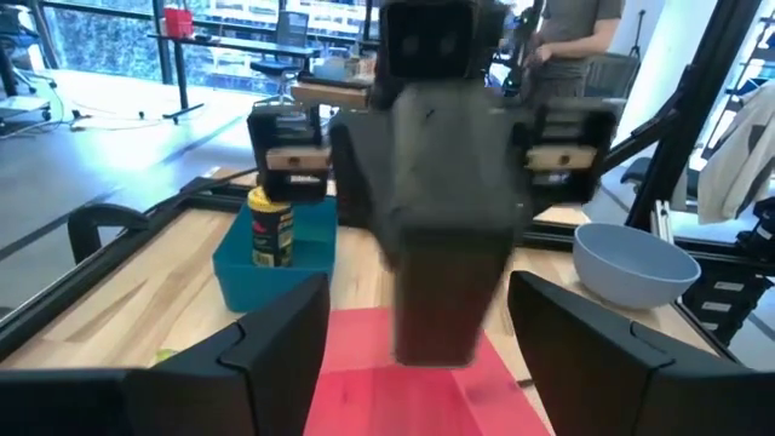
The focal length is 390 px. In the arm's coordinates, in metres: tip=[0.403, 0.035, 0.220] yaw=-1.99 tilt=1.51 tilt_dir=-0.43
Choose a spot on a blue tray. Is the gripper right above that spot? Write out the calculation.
Blue tray: pixel (254, 284)
Going straight down, the gripper lands at: (426, 290)
Gap right in the image ≈ -0.135 m
Gap up in the image ≈ 0.255 m
Image right, in the arm's axes = (cos(yaw), sin(yaw)) = (cos(-1.99), sin(-1.99)) = (-0.407, -0.913)
Image up, in the arm's axes = (-sin(yaw), cos(yaw)) = (0.913, -0.407)
Move = gap right × image right + gap up × image up = -0.135 × (-0.407, -0.913) + 0.255 × (0.913, -0.407) = (0.288, 0.019) m
Goal = tip + move = (0.403, 0.035) + (0.288, 0.019) = (0.691, 0.054) m
Length of the move = √(0.288² + 0.019²) = 0.289 m
Lined up (within 0.02 m)? 0.289 ≥ 0.02, so no
